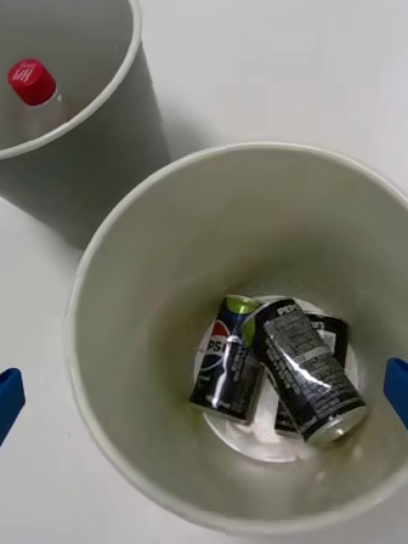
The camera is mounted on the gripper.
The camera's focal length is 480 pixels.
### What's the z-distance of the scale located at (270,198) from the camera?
This image doesn't seem to have a scale in it.

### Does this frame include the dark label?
Yep.

